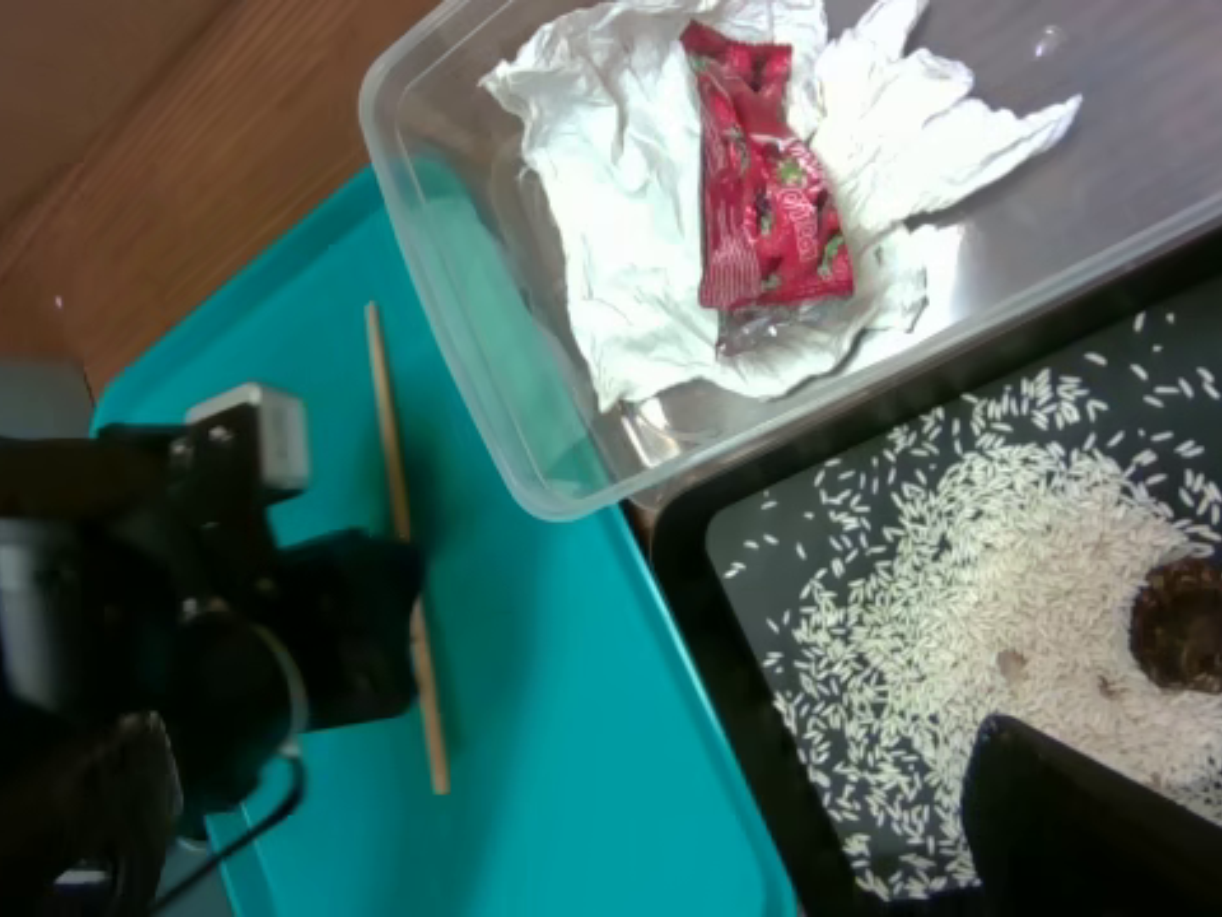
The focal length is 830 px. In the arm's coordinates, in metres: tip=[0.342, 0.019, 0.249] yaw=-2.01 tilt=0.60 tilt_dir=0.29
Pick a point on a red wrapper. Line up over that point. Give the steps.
Red wrapper: pixel (772, 233)
Going straight down, the gripper lands at: (835, 550)
Offset right in the picture ~ -0.016 m
Offset up in the picture ~ 0.115 m
Picture right, in the arm's axes = (cos(yaw), sin(yaw)) = (cos(-2.01), sin(-2.01)) = (-0.425, -0.905)
Picture up, in the arm's axes = (-sin(yaw), cos(yaw)) = (0.905, -0.425)
Move = offset right * picture right + offset up * picture up = -0.016 * (-0.425, -0.905) + 0.115 * (0.905, -0.425) = (0.111, -0.034) m
Goal = tip + move = (0.342, 0.019) + (0.111, -0.034) = (0.453, -0.015) m
Distance to move = sqrt(0.111**2 + (-0.034)**2) = 0.116 m
Already lined up (within 0.02 m)? 0.116 >= 0.02, so no
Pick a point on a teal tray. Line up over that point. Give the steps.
Teal tray: pixel (599, 816)
Going straight down, the gripper lands at: (835, 550)
Offset right in the picture ~ -0.099 m
Offset up in the picture ~ -0.123 m
Picture right, in the arm's axes = (cos(yaw), sin(yaw)) = (cos(-2.01), sin(-2.01)) = (-0.425, -0.905)
Picture up, in the arm's axes = (-sin(yaw), cos(yaw)) = (0.905, -0.425)
Move = offset right * picture right + offset up * picture up = -0.099 * (-0.425, -0.905) + (-0.123) * (0.905, -0.425) = (-0.069, 0.142) m
Goal = tip + move = (0.342, 0.019) + (-0.069, 0.142) = (0.273, 0.161) m
Distance to move = sqrt((-0.069)**2 + 0.142**2) = 0.158 m
Already lined up (within 0.02 m)? 0.158 >= 0.02, so no
